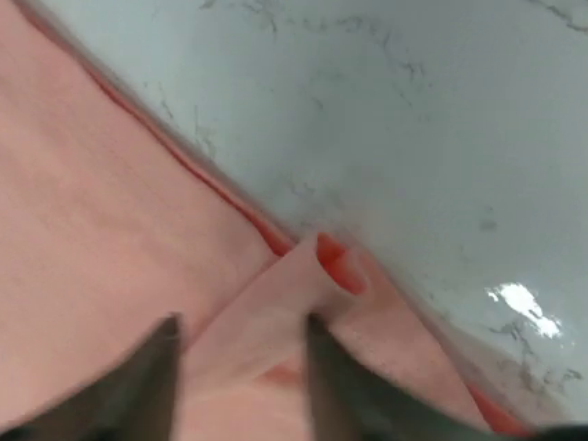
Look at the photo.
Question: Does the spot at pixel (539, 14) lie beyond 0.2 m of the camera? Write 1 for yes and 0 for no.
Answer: 0

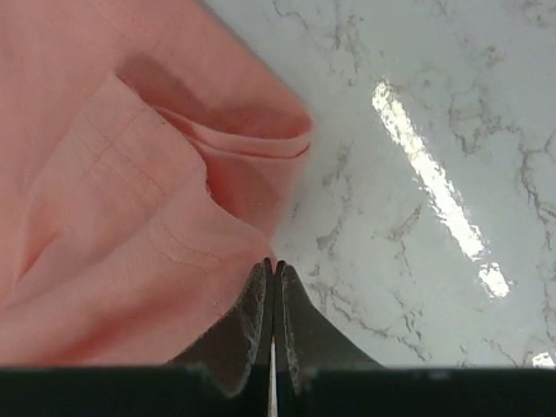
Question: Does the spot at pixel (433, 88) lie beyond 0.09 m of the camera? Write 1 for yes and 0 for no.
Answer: 1

